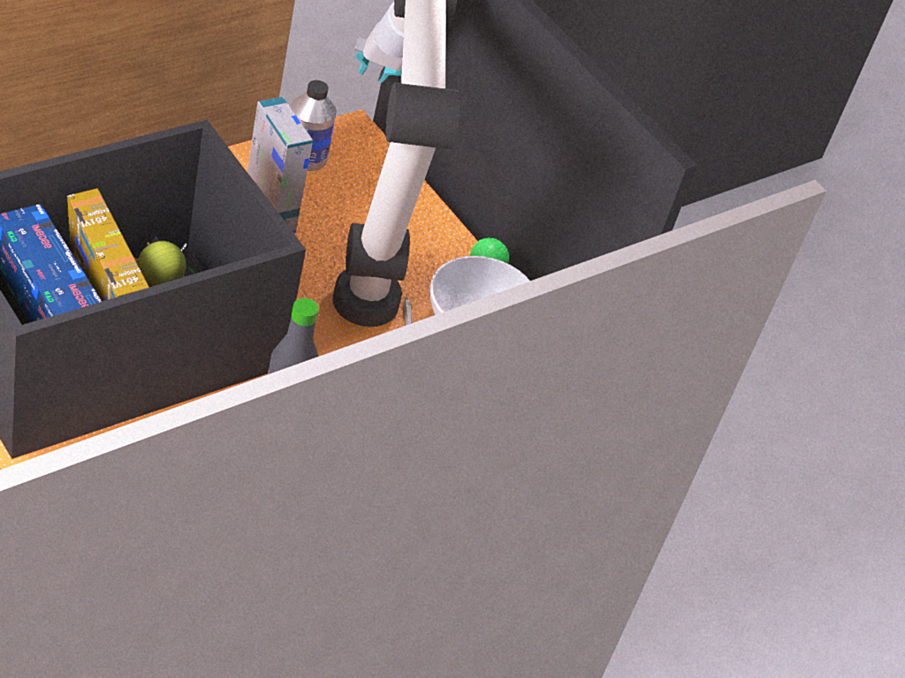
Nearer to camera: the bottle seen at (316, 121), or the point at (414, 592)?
The point at (414, 592)
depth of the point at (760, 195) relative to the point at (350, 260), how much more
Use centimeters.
177 centimeters
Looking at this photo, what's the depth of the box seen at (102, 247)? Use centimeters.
221 centimeters
